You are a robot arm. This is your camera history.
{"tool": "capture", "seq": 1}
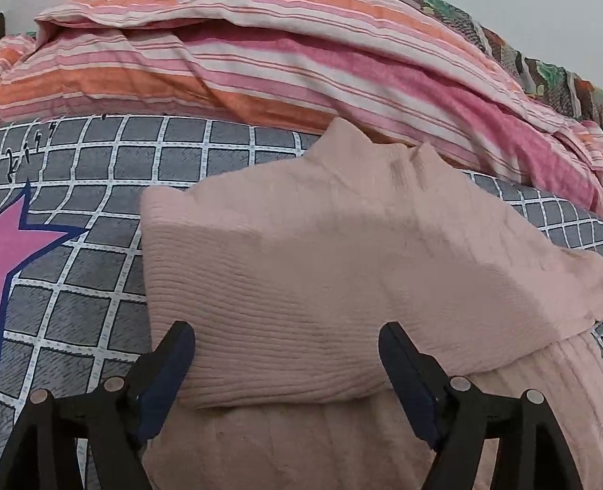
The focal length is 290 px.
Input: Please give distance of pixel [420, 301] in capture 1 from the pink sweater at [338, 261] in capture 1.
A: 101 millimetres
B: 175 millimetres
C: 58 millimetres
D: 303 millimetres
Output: C
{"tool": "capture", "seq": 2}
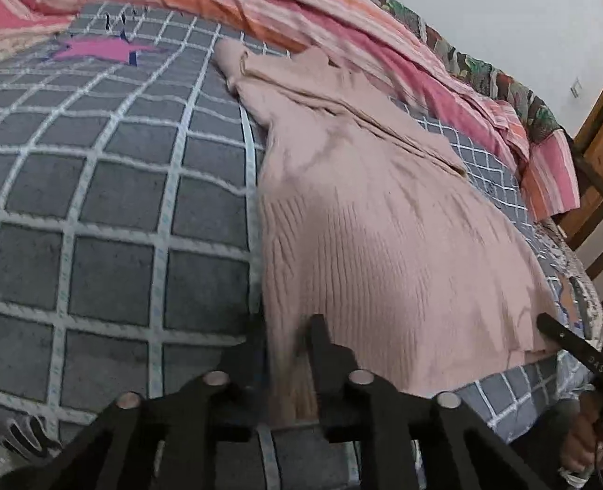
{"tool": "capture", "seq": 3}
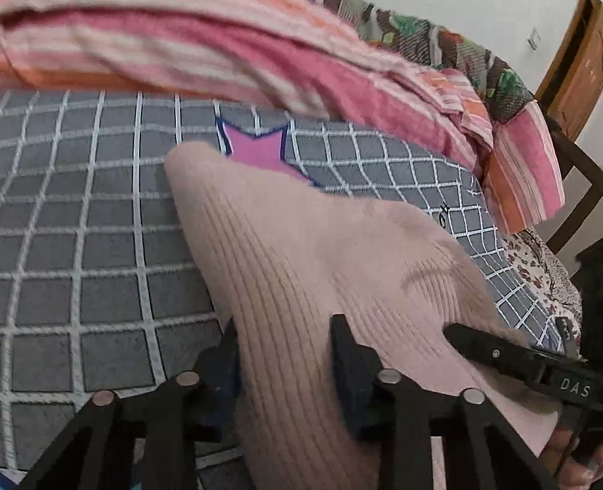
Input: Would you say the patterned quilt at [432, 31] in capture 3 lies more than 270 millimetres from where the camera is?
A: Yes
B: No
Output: A
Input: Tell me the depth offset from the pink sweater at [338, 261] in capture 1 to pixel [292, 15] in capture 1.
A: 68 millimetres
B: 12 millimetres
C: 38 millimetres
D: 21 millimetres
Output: C
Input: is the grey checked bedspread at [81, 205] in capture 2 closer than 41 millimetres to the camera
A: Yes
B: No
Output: B
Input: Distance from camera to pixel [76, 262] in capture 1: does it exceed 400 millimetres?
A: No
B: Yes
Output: A
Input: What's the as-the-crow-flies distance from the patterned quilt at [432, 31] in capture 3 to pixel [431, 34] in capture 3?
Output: 12 millimetres
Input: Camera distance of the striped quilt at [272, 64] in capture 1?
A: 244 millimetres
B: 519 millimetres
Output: A
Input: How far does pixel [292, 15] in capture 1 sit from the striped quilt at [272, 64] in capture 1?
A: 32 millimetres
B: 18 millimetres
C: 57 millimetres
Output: C
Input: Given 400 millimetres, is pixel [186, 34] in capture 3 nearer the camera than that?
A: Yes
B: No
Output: A
